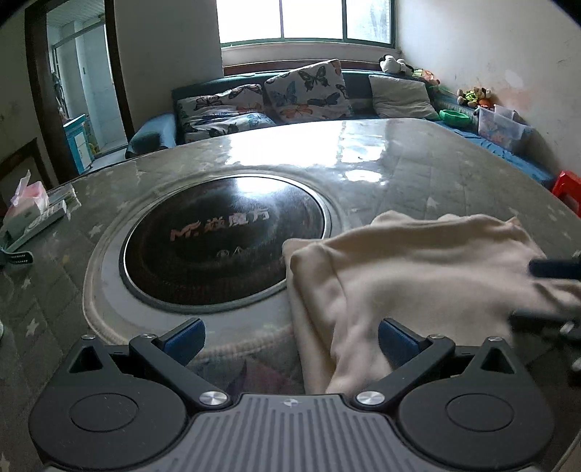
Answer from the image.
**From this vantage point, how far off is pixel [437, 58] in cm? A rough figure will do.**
185

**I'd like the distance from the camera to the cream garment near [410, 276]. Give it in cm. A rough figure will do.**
18

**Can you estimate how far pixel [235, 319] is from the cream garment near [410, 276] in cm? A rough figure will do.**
13

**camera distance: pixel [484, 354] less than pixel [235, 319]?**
Yes.

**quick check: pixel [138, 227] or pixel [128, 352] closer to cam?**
pixel [128, 352]

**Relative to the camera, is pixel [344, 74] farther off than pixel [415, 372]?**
Yes.

